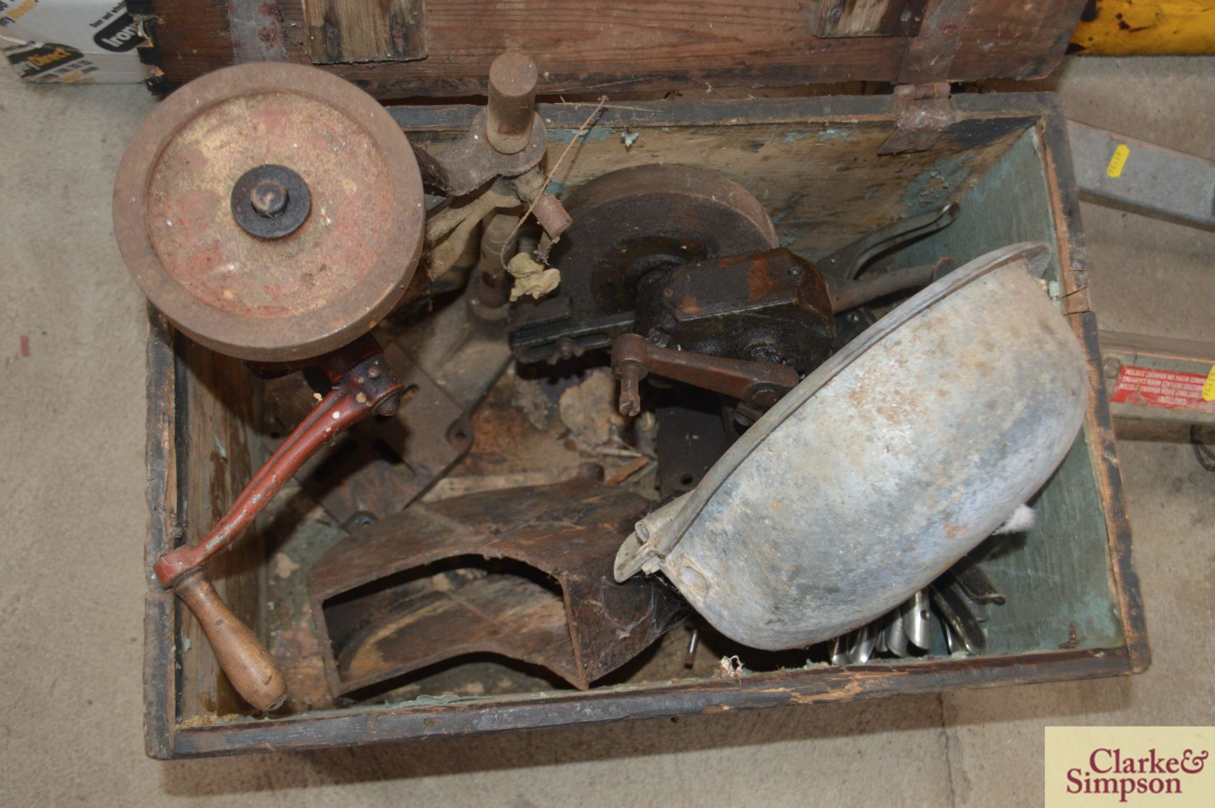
- camera-to-point at x=690, y=345 distance: 105.5 centimetres
- camera range to the point at x=194, y=159: 89.7 centimetres
- the point at x=591, y=142 depth value: 105.1 centimetres
- estimated 3D distance, the wooden handle grip near x=233, y=644 to the point at x=690, y=345: 37.3 centimetres
- 3D dist the point at x=591, y=142 to the point at x=805, y=225: 24.3 centimetres
- the wooden handle grip near x=233, y=644 depth from viewpoint: 93.7 centimetres
- the point at x=805, y=225 camera depth: 121.7 centimetres
